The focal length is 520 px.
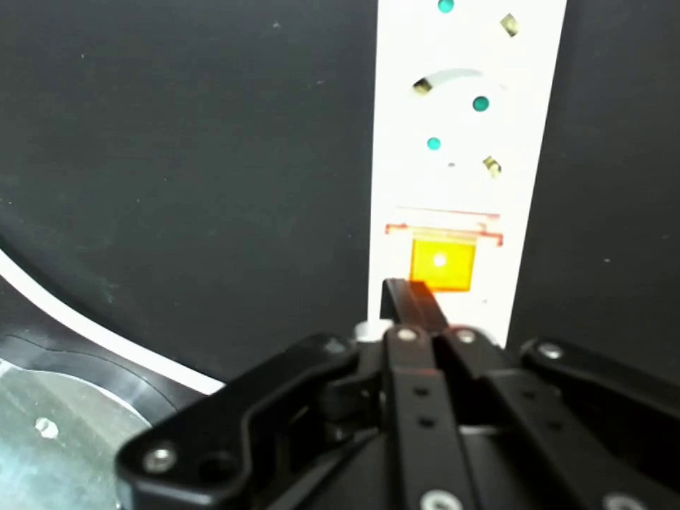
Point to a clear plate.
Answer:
[49, 433]

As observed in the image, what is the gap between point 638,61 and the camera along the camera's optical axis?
6.73 inches

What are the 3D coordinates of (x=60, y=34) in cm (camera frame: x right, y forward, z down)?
(-12.0, 21.8, -9.5)

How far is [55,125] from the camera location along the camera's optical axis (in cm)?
23.8

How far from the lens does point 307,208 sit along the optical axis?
0.223 meters

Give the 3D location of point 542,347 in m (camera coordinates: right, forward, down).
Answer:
(0.047, 0.125, 0.022)

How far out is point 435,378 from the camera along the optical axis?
10.3 cm

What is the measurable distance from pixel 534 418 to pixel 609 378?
31mm

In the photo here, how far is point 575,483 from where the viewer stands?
7.5cm

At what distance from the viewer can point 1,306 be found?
301mm

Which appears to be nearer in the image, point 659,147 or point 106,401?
point 659,147

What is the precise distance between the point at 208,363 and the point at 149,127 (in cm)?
12.6

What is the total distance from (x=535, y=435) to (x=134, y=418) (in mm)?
250

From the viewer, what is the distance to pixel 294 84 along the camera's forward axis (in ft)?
0.663

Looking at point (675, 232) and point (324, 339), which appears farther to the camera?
point (675, 232)

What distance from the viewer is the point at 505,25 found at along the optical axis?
0.156 metres

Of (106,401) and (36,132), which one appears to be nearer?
(36,132)

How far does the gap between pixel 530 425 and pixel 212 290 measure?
0.191 meters
